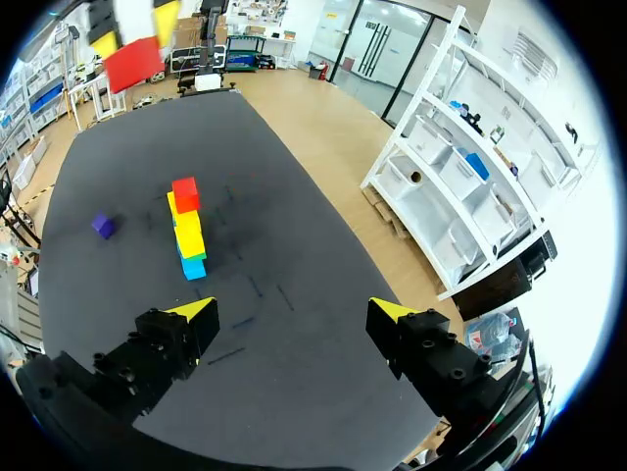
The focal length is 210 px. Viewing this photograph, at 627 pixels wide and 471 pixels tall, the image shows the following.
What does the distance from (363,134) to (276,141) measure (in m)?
2.105

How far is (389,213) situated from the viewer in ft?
4.901

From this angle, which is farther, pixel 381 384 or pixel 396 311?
pixel 381 384

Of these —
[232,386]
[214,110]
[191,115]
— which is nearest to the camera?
[232,386]

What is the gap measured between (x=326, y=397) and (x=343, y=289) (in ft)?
0.590

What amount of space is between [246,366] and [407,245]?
149.2 cm

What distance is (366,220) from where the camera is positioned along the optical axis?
1.459 meters

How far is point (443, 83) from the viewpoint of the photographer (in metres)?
1.155

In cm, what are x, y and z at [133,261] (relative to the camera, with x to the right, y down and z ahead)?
(-26.9, 5.3, 25.2)

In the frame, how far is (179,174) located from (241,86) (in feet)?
8.586

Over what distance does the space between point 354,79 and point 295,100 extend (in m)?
1.408

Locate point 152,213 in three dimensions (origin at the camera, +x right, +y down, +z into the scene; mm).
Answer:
(-269, -27, 307)

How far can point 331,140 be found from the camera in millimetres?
1933

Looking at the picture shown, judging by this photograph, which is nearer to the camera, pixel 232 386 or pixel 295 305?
pixel 232 386

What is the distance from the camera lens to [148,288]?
0.788 feet

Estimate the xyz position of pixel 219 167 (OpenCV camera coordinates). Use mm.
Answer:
(-173, -132, 410)

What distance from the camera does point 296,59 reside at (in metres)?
2.912

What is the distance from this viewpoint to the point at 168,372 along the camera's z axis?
45 mm

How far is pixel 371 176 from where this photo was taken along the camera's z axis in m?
1.527

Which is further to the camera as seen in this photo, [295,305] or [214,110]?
[214,110]

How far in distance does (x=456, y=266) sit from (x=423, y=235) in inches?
13.31

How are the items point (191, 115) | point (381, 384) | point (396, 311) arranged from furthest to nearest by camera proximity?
1. point (191, 115)
2. point (381, 384)
3. point (396, 311)

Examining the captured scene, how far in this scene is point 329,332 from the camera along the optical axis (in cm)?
28.3
